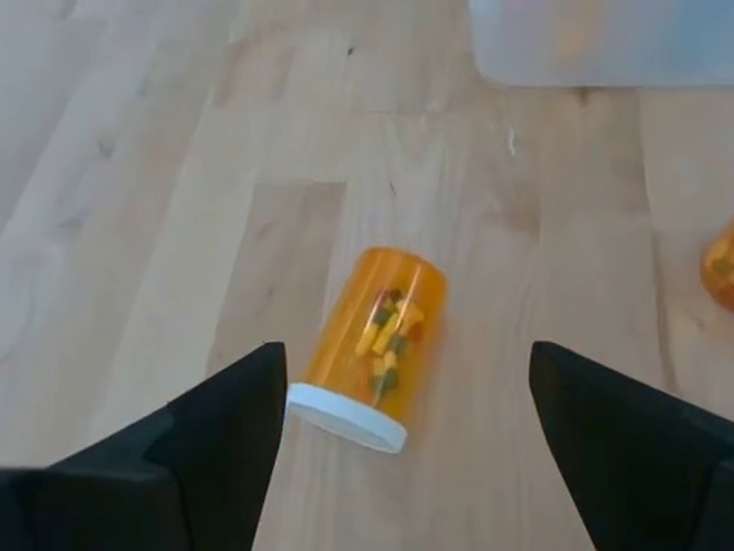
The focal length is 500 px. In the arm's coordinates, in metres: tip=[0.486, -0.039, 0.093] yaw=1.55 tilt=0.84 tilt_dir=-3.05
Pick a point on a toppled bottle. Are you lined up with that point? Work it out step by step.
Toppled bottle: at (373, 348)
Going straight down, the gripper lands at: (423, 441)
Error right in the picture ≈ -0.016 m
Error up in the picture ≈ 0.027 m
Picture right, in the arm's axes = (cos(yaw), sin(yaw)) = (cos(1.55), sin(1.55)) = (0.021, 1.000)
Picture up, in the arm's axes = (-sin(yaw), cos(yaw)) = (-1.000, 0.021)
Move = error right × picture right + error up × picture up = -0.016 × (0.021, 1.000) + 0.027 × (-1.000, 0.021) = (-0.027, -0.015) m
New position = tip + move = (0.486, -0.039) + (-0.027, -0.015) = (0.459, -0.054) m
Length of the move = √((-0.027)² + (-0.015)²) = 0.031 m
Lined up (within 0.02 m)? 0.031 ≥ 0.02, so no
